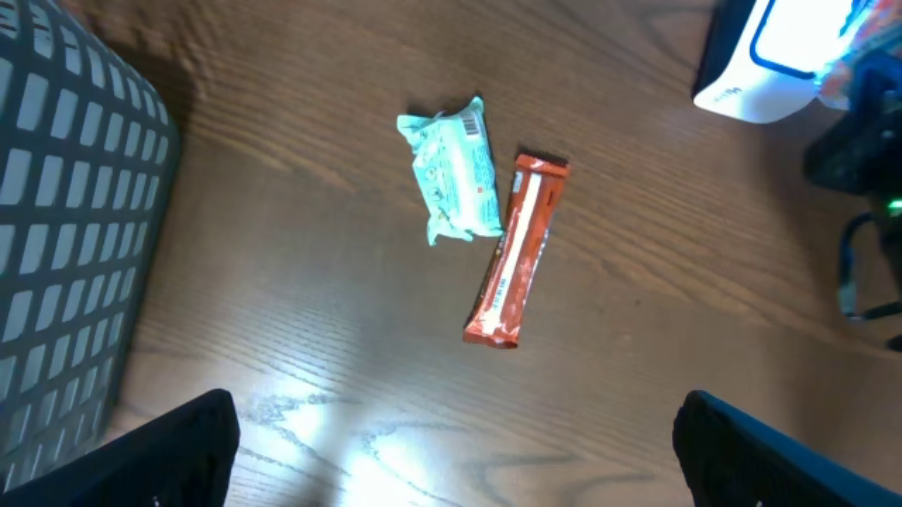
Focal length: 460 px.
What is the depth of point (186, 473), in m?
0.080
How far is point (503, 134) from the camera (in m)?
0.430
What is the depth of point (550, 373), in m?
0.446
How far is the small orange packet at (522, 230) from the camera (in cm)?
42.9
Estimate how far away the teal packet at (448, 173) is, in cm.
40.6
